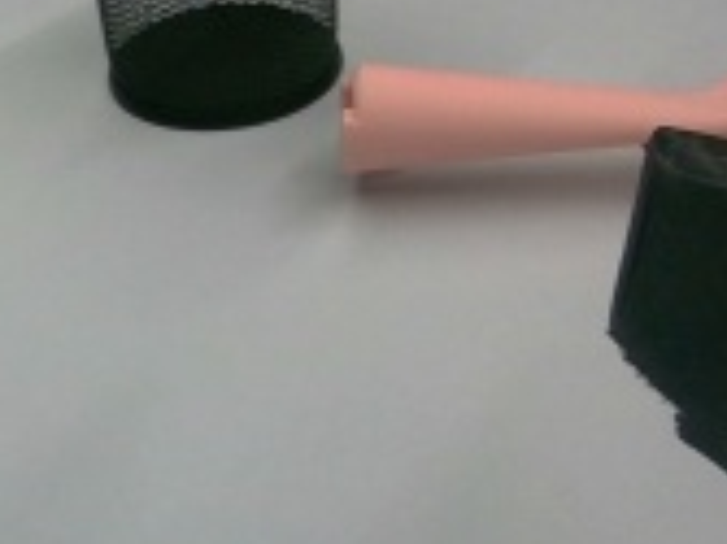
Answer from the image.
Which of the point at (524,106) or the point at (54,398) is the shorter distance from the camera? The point at (54,398) is closer.
Does the point at (703,2) fall at a range of less than 9 inches from the camera? no
So how far away from us is the point at (615,58) in this picture? The camera is 13.2 inches from the point at (615,58).
